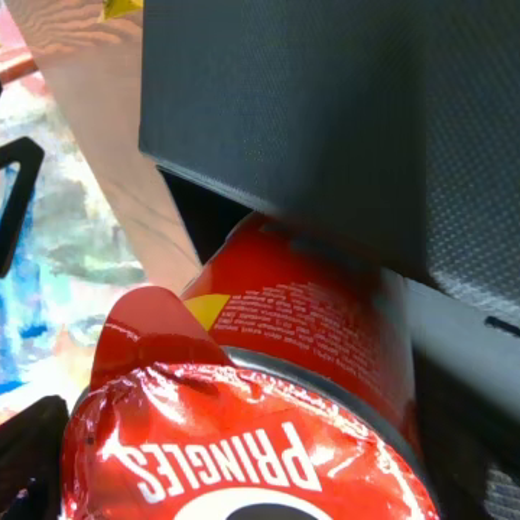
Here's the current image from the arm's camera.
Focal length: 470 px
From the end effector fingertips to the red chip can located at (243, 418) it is 2.3 centimetres.
